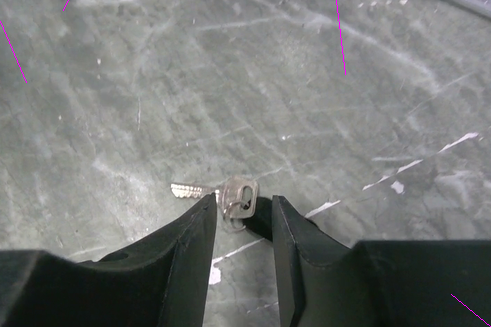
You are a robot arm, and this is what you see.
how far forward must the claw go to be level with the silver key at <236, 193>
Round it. 0.02 m ahead.
